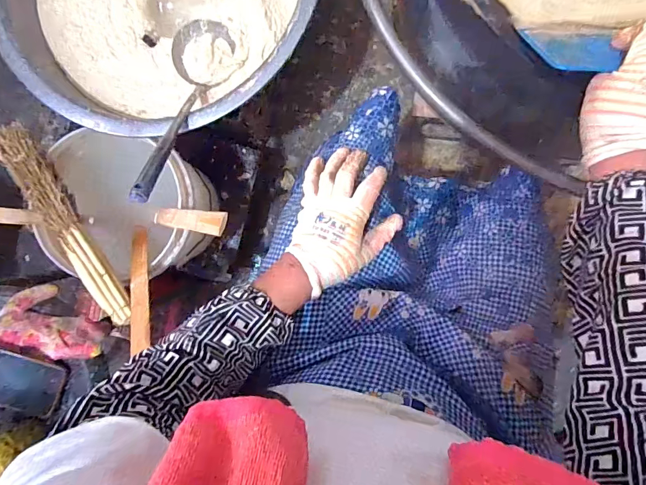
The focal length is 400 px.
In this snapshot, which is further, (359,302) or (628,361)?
(359,302)

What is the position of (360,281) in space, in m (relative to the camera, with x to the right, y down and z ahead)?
(0.044, 0.046, 0.478)

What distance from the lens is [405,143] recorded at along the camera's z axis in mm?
955

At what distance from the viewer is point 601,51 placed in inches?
14.79

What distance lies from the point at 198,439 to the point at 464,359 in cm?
32.6

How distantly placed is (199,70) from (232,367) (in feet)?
1.650

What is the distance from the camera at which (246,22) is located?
0.660m

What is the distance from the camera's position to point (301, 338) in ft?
1.496

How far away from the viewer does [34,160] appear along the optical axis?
584 millimetres

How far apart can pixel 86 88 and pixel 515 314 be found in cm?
73.3

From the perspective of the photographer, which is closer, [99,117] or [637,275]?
[637,275]

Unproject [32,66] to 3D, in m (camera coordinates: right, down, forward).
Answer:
(-0.476, -0.288, 0.641)

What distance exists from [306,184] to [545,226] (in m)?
0.292

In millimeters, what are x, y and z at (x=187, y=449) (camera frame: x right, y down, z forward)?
(-71, 108, 206)

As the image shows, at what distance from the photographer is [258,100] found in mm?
953

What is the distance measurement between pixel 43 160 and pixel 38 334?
0.259 meters

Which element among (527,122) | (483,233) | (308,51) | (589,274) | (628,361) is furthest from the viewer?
(308,51)

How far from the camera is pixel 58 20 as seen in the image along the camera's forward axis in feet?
2.219

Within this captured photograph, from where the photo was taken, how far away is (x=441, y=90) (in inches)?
24.68

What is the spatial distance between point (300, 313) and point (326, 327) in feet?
0.112

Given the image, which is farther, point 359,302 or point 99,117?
point 99,117

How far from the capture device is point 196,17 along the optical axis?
0.661m

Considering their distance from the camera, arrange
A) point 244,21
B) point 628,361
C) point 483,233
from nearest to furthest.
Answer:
point 628,361, point 483,233, point 244,21
